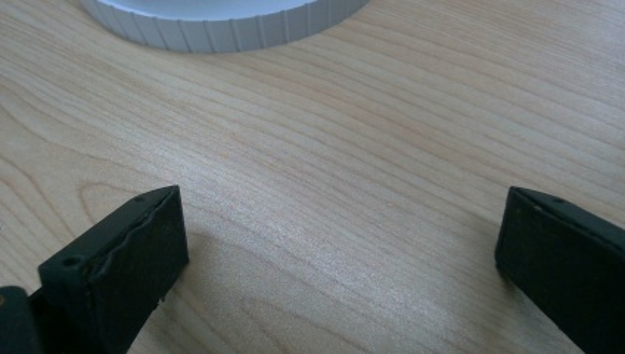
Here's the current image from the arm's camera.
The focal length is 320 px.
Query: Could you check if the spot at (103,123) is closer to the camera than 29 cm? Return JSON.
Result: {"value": true}
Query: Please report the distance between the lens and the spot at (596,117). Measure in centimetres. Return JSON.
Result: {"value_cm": 11.9}
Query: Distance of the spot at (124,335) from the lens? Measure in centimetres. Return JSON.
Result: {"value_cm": 6.0}
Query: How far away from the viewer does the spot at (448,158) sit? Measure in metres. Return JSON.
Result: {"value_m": 0.111}
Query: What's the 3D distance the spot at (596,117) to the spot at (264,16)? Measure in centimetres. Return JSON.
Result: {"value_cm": 13.1}
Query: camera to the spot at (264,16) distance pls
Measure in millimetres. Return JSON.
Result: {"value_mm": 123}
